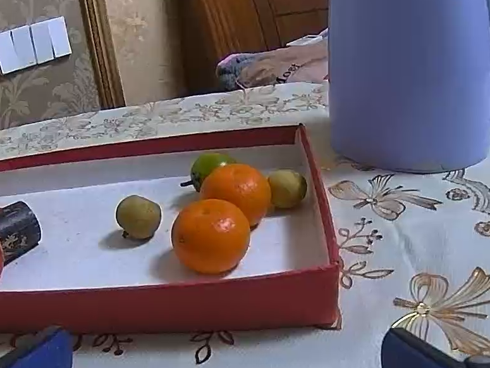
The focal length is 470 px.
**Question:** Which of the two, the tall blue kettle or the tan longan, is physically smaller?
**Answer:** tan longan

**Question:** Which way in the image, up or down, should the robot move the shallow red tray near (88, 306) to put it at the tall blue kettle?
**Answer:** up

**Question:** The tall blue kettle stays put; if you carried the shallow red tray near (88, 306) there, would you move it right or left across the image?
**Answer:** right

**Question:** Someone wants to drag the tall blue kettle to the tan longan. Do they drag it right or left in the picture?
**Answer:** left

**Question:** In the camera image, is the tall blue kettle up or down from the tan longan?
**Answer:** up

